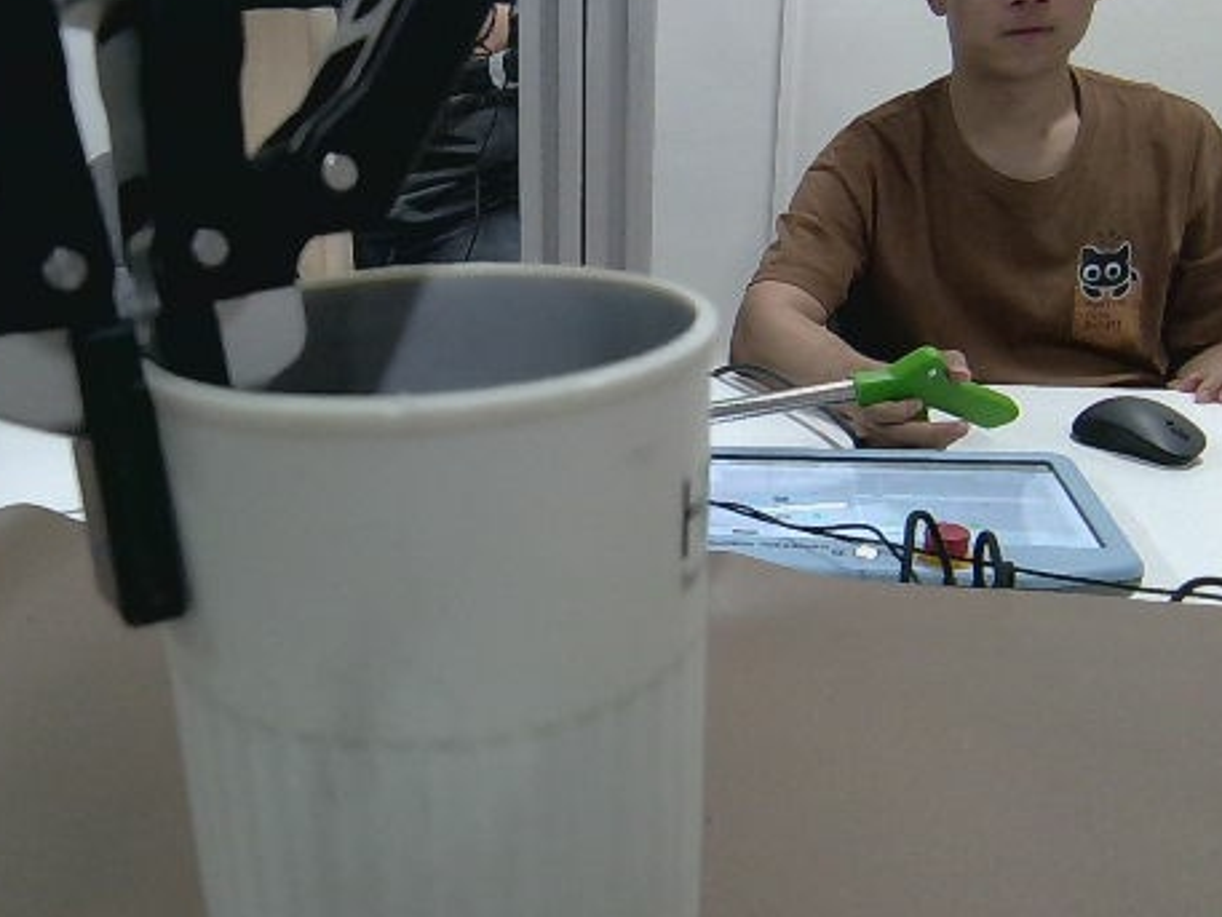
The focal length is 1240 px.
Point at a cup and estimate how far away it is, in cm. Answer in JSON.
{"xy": [442, 634], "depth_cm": 15.7}
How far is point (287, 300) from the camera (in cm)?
17.7
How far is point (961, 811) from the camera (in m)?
0.466
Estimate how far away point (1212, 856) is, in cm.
43.6
